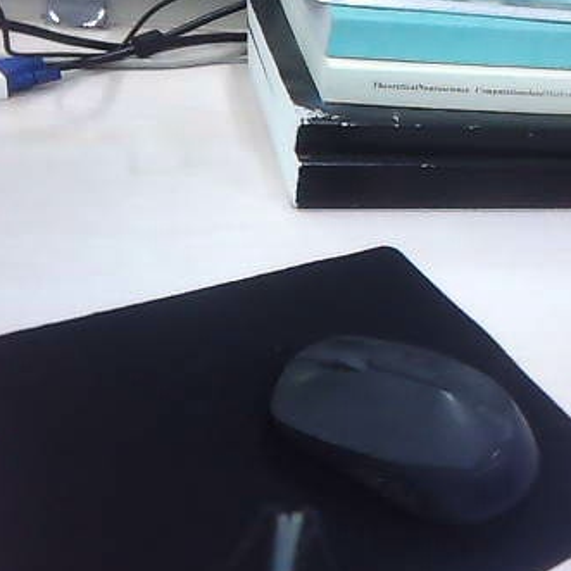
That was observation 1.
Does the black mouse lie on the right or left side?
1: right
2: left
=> 1: right
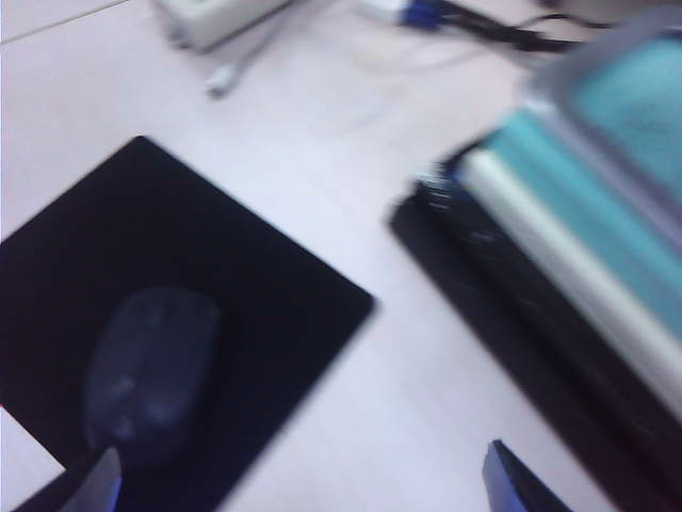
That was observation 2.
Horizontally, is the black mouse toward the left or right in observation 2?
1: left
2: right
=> 1: left
